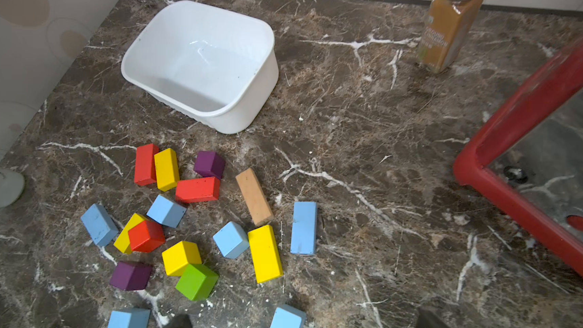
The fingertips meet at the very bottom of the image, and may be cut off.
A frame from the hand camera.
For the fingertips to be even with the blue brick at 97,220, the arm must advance 22.7 cm.
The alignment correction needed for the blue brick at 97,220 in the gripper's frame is 31.4 cm left and 10.0 cm down.
